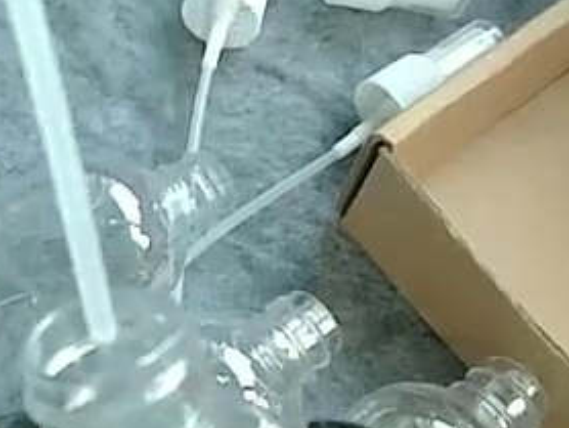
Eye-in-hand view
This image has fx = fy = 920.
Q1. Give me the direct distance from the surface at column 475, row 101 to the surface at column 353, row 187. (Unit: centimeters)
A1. ~3.6 centimeters

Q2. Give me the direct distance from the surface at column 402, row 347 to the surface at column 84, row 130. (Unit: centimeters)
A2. ~10.2 centimeters

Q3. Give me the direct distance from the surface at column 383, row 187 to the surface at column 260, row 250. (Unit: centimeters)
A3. ~3.9 centimeters

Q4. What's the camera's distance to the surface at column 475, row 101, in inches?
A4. ~9.2 inches

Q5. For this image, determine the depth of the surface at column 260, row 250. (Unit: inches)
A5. ~9.5 inches

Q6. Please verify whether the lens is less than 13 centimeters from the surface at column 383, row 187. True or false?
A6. false

